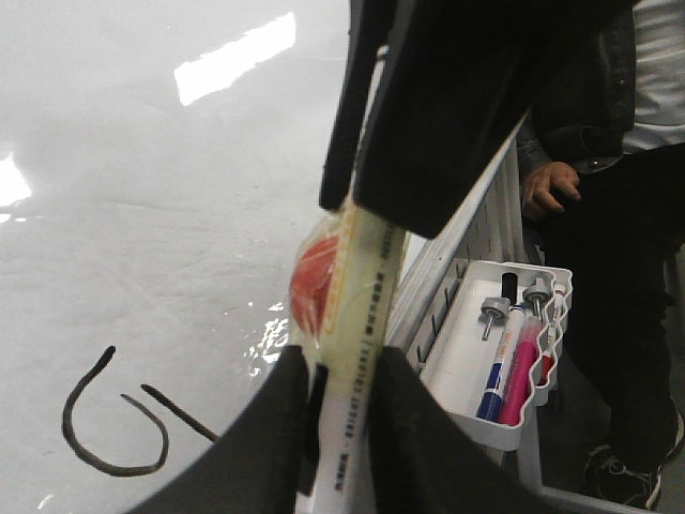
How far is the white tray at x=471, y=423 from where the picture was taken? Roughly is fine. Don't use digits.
four hundred three millimetres
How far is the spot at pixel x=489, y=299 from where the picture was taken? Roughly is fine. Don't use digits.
five hundred fifteen millimetres
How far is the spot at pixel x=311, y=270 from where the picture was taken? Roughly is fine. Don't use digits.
one hundred forty-three millimetres
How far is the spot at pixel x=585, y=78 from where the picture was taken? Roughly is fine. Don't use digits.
eight hundred seventy-four millimetres
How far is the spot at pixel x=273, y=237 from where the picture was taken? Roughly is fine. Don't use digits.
two hundred seventy-seven millimetres
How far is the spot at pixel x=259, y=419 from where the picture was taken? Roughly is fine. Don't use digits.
eighty-two millimetres
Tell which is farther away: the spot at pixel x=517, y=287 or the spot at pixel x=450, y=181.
the spot at pixel x=517, y=287
